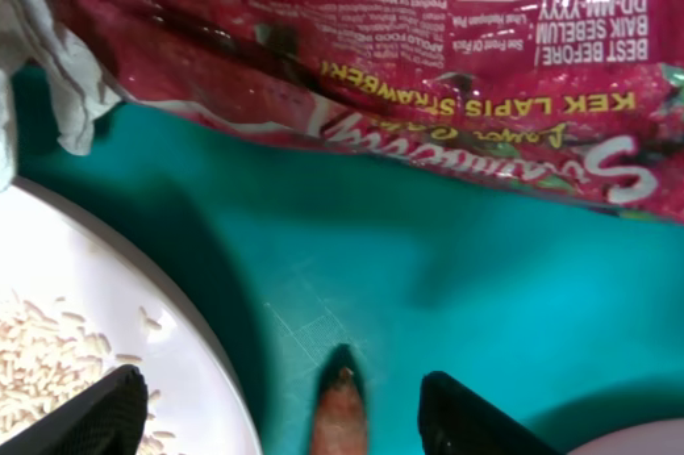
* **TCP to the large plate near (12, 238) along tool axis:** 28 mm
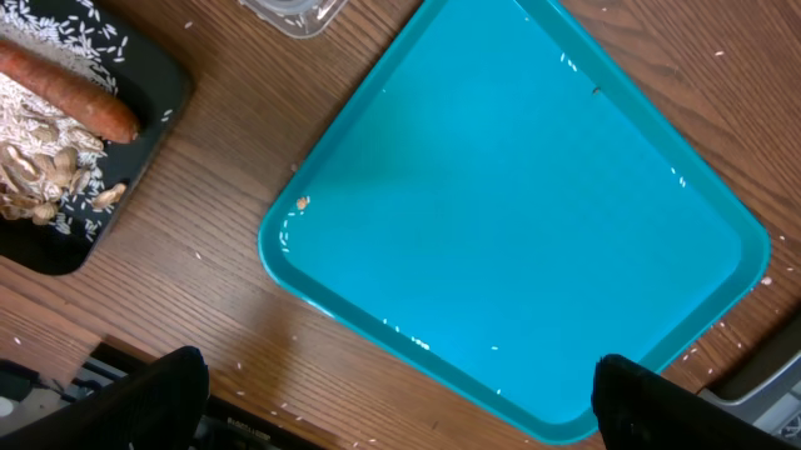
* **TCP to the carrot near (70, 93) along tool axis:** 197 mm
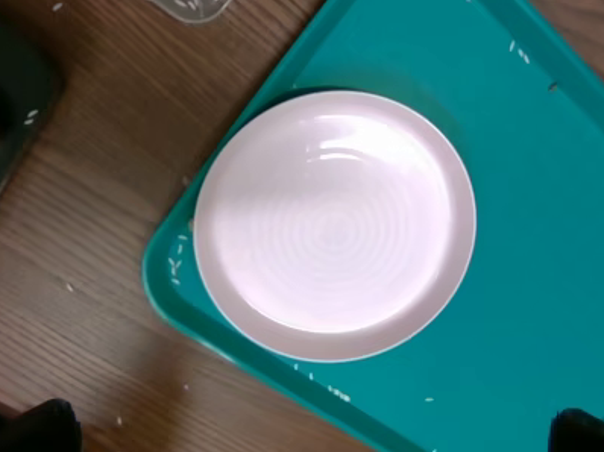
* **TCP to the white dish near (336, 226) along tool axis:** 242 mm
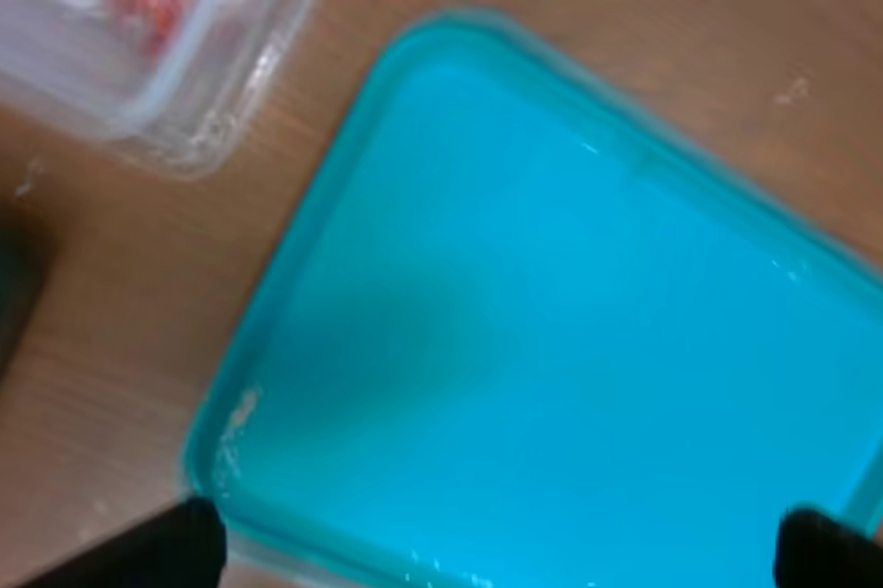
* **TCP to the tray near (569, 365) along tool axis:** 224 mm
